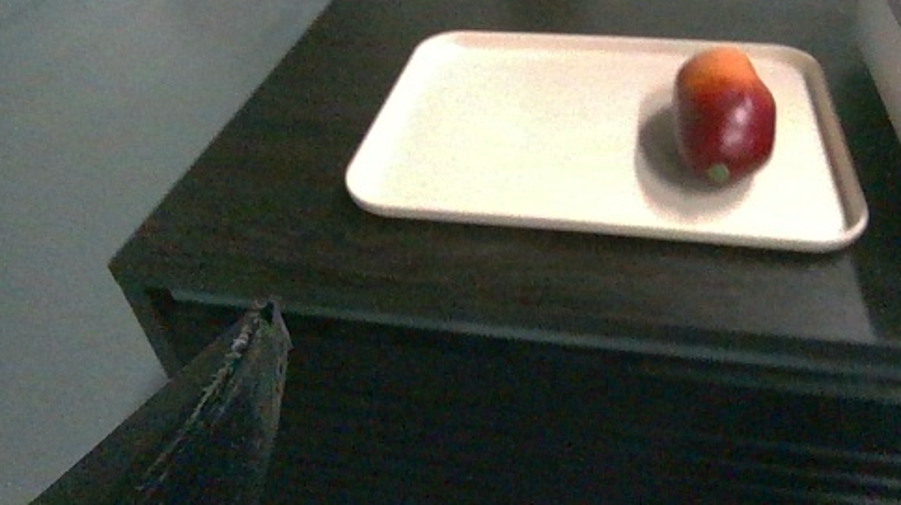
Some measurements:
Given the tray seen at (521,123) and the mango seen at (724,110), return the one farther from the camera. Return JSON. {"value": "tray"}
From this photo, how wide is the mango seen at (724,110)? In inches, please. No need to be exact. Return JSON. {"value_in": 2}
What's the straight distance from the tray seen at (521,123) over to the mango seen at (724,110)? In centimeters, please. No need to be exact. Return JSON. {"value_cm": 15}
